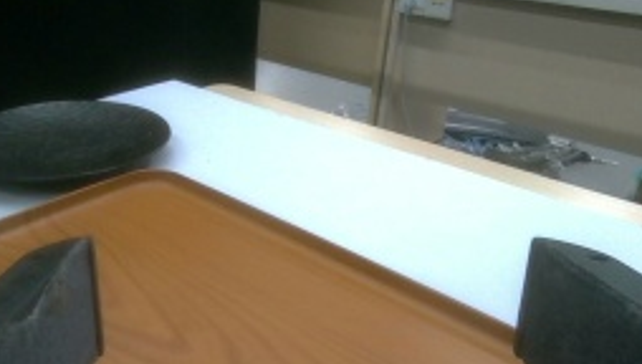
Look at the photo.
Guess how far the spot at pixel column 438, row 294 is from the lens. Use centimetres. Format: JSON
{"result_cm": 36.1}
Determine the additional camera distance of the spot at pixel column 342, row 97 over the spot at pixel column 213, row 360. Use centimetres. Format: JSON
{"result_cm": 93.1}
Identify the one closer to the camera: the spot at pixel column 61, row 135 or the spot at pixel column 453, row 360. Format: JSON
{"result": "spot at pixel column 453, row 360"}
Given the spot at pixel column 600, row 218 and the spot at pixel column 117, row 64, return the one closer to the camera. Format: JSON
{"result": "spot at pixel column 600, row 218"}
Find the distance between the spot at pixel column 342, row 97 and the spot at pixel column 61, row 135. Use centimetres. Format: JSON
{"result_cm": 76.0}
